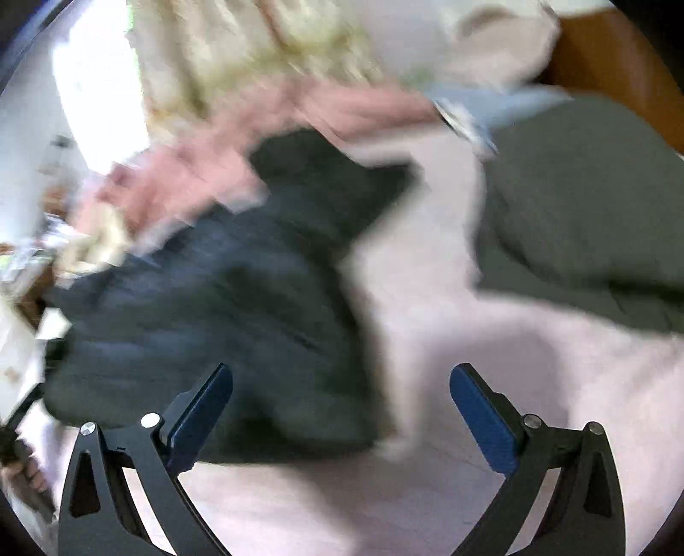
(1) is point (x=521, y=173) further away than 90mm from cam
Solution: Yes.
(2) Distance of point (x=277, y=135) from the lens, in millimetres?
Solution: Around 422mm.
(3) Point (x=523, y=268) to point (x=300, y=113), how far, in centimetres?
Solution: Around 55.8cm.
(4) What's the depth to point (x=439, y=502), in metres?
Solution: Around 0.088m.
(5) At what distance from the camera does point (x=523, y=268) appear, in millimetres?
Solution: Around 143mm.
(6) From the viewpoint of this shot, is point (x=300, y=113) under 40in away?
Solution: Yes.
